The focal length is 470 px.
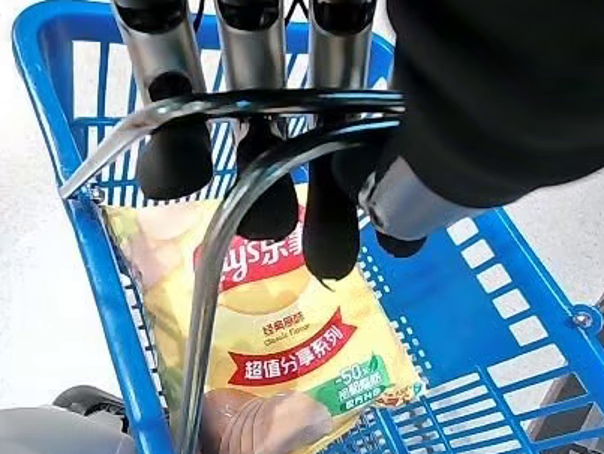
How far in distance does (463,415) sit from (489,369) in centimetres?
4.6

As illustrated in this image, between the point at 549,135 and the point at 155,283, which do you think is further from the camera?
the point at 155,283

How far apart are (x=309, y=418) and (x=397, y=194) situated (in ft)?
0.850

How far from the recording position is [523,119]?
0.064 m

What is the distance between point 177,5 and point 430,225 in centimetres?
8.2

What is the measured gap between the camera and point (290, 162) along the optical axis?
0.397 ft

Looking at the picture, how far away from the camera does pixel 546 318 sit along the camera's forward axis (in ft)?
1.169

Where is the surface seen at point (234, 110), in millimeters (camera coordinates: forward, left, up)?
(124, 18, 31)

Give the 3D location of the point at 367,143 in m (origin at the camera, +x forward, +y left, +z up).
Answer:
(0.118, -0.016, 0.021)

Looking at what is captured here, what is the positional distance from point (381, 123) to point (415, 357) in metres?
0.356

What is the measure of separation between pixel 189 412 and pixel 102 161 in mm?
90

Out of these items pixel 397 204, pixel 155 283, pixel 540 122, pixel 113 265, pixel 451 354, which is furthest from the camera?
pixel 451 354

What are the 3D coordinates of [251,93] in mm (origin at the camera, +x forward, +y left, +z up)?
(125, 14, 36)

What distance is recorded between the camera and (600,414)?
14.25 inches

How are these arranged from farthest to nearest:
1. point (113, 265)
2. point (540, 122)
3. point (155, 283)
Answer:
point (155, 283) > point (113, 265) > point (540, 122)

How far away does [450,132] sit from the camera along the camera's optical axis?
0.242 ft

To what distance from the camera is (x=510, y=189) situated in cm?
7.9

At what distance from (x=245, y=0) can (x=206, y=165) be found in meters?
0.045

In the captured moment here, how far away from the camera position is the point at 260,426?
295 mm

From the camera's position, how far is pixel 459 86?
6.6 cm

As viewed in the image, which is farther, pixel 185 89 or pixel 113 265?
pixel 113 265

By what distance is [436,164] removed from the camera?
0.081 meters

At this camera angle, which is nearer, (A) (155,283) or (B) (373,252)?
(A) (155,283)
